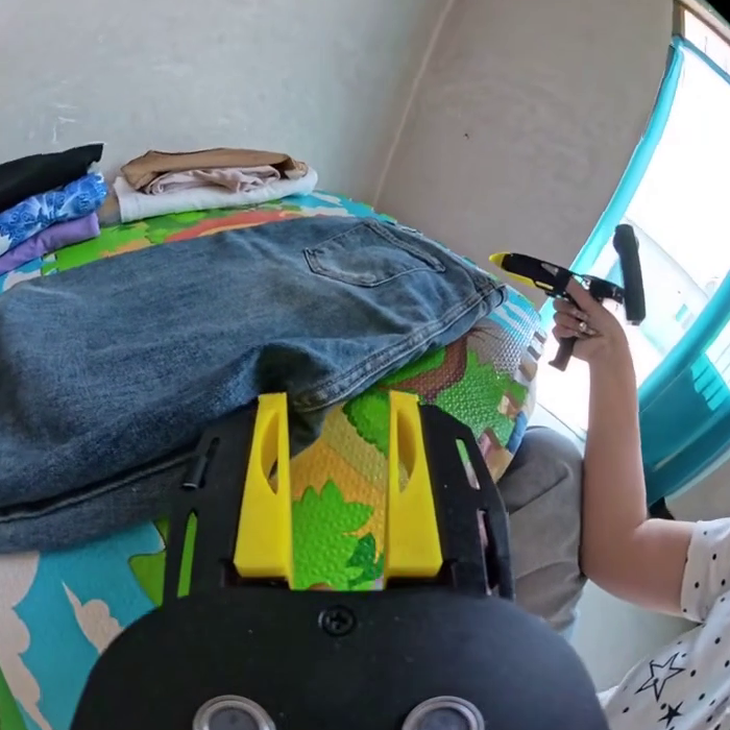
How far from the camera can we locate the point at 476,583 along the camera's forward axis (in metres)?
0.054

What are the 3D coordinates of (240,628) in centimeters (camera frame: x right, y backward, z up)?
(-2.3, -3.8, -4.9)

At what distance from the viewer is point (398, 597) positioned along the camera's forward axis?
4.6 centimetres

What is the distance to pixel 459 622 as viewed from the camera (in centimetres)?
4.1

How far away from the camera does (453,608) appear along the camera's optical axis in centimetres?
4.4

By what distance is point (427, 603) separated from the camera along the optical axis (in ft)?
0.147

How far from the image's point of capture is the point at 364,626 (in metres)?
0.041

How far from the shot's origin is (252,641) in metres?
0.036

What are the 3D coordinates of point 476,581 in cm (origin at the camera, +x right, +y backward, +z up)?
(2.7, -5.4, -4.9)

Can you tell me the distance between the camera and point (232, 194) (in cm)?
54.5

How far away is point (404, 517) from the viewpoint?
69mm
